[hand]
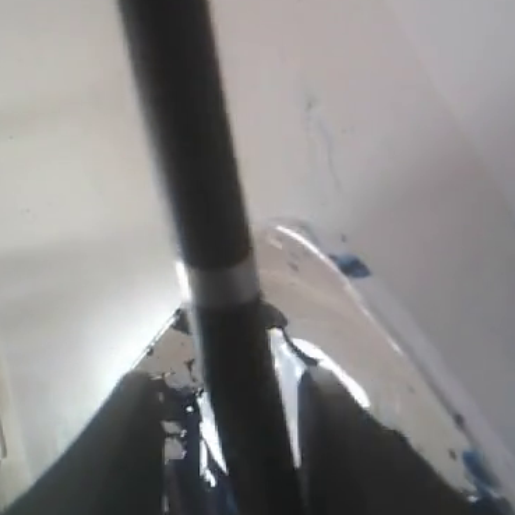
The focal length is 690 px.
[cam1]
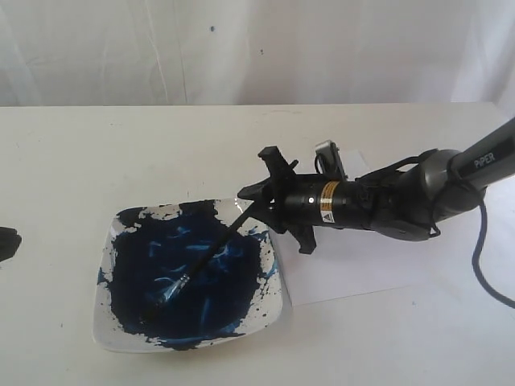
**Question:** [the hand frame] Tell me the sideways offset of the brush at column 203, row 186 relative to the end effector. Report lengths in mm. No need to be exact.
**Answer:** left: 3 millimeters

